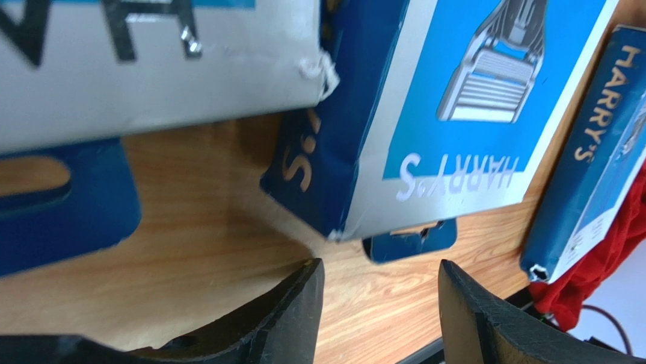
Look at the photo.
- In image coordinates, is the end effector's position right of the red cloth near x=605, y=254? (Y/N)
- N.
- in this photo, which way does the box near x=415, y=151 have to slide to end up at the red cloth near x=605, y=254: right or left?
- Right.
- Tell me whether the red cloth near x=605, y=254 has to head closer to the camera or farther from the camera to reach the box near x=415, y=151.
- Closer.
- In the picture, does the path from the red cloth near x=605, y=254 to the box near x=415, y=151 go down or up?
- Up.
